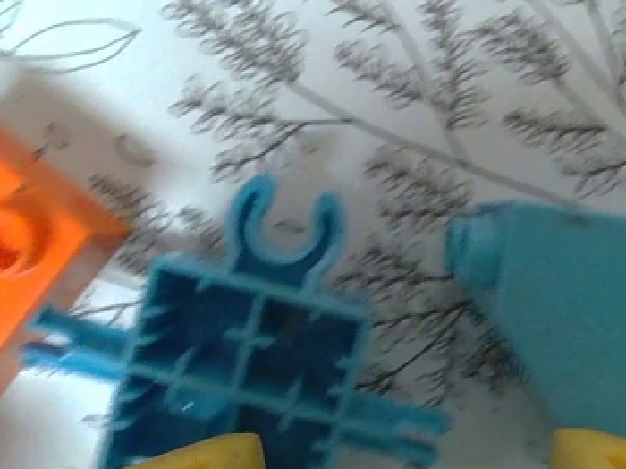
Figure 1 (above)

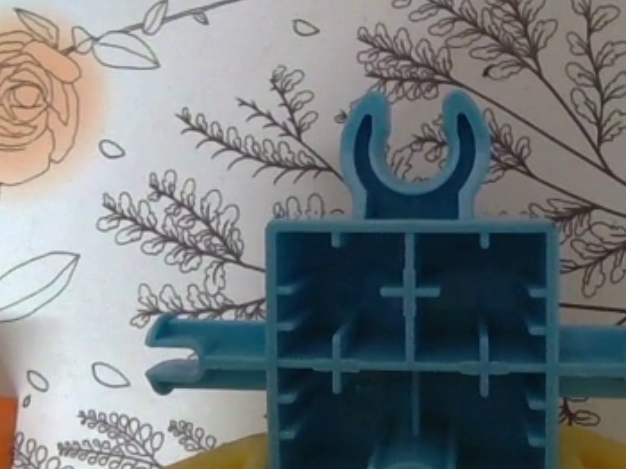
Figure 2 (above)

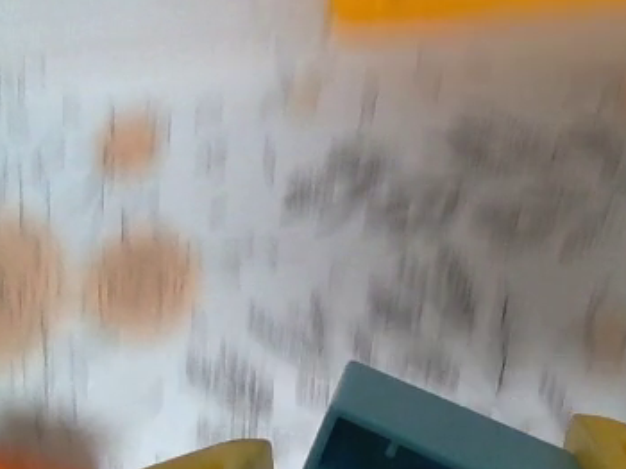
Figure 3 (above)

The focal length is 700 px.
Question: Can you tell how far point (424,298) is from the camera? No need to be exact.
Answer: 18 centimeters

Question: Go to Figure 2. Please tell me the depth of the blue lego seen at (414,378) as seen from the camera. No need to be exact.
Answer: 8 centimeters

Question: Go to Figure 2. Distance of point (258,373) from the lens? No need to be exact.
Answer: 8 centimeters

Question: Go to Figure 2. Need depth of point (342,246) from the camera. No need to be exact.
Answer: 8 centimeters

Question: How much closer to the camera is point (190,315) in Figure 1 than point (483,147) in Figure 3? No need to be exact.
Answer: 7 centimeters

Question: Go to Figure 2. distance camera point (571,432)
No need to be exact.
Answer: 9 centimeters

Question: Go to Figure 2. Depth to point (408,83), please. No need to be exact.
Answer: 10 centimeters

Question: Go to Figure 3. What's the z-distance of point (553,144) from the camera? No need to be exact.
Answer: 17 centimeters

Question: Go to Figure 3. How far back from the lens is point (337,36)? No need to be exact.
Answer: 19 centimeters

